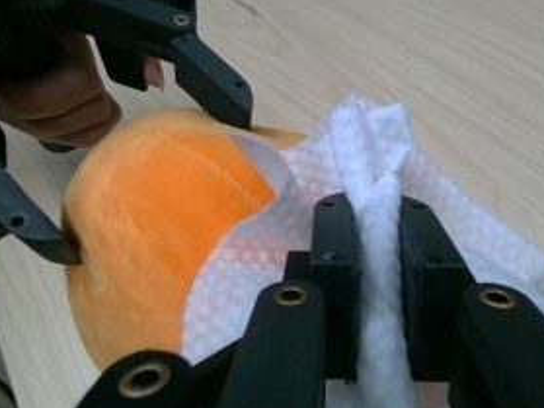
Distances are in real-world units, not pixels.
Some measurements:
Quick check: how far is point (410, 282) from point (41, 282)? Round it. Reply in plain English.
Close to 0.22 meters.
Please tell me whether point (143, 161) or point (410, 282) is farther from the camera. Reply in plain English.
Point (143, 161), it's more distant.
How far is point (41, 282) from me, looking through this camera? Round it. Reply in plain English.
Maybe 0.24 meters.
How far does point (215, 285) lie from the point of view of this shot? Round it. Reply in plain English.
I'd estimate 0.10 meters.
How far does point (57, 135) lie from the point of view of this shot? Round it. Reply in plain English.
I'd say 0.21 meters.
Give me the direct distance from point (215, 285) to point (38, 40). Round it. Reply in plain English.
approx 0.14 meters
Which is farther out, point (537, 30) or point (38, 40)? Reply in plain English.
The more distant is point (537, 30).
